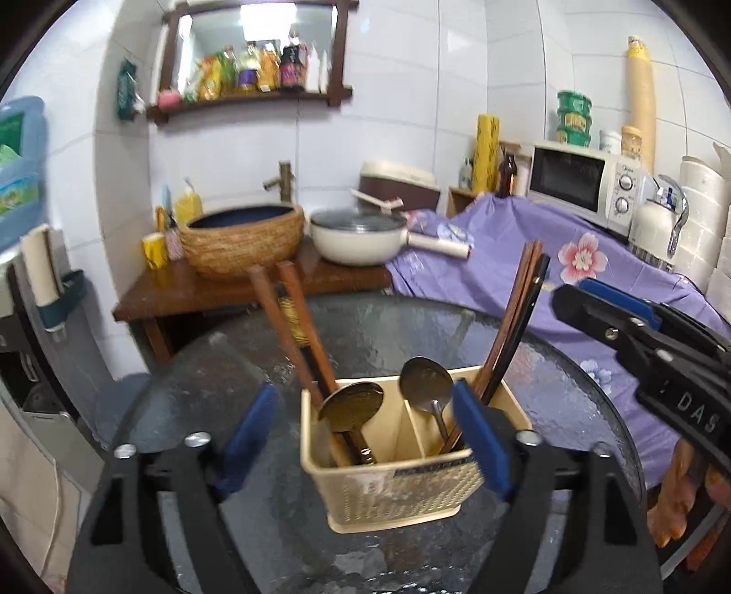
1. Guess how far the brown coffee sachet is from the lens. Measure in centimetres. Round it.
This photo doesn't show any brown coffee sachet.
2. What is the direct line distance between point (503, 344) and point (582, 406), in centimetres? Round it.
Looks like 33 cm.
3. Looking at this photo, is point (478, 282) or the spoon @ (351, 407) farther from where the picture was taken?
Farther: point (478, 282)
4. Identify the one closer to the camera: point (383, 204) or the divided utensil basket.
The divided utensil basket is nearer.
